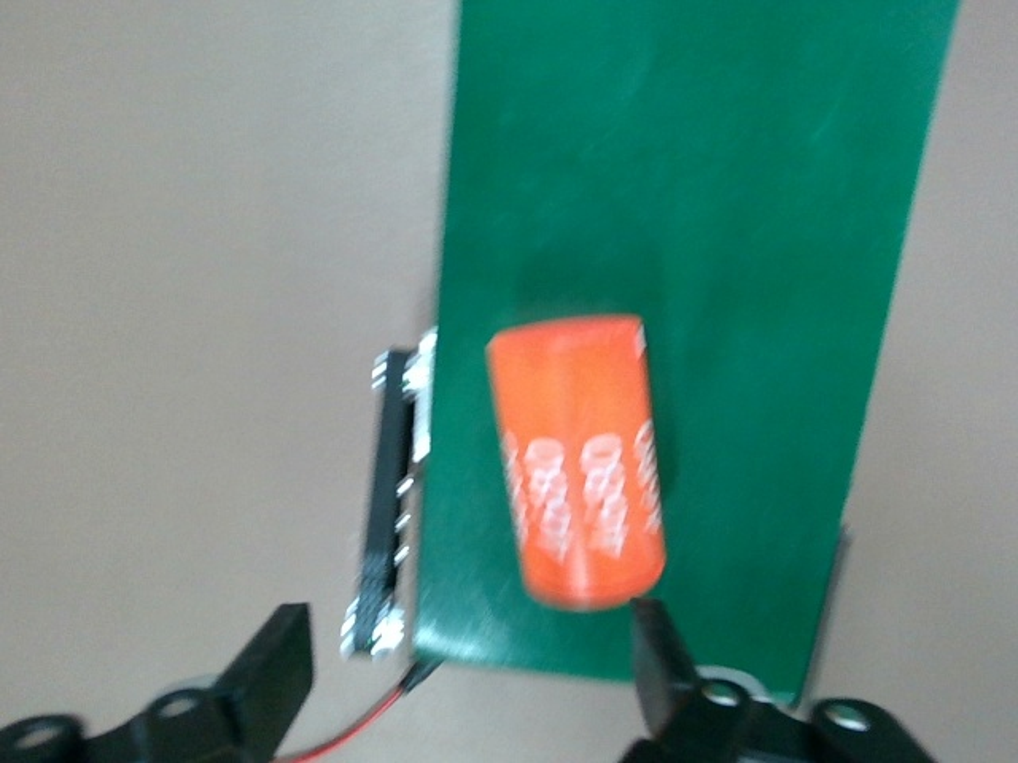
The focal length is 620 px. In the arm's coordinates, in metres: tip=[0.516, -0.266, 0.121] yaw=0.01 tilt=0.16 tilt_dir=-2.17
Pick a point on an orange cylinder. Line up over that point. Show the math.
Orange cylinder: at (570, 390)
Where the gripper would land: (501, 521)
Error right in the image ≈ 0.025 m
Error up in the image ≈ 0.058 m
Image right, in the arm's axes = (cos(yaw), sin(yaw)) = (cos(0.01), sin(0.01)) = (1.000, 0.010)
Image up, in the arm's axes = (-sin(yaw), cos(yaw)) = (-0.010, 1.000)
Move = error right × image right + error up × image up = 0.025 × (1.000, 0.010) + 0.058 × (-0.010, 1.000) = (0.024, 0.058) m
Goal = tip + move = (0.516, -0.266) + (0.024, 0.058) = (0.540, -0.208) m
Length of the move = √(0.024² + 0.058²) = 0.063 m
Lined up before the move (within 0.02 m)? 0.063 ≥ 0.02, so no
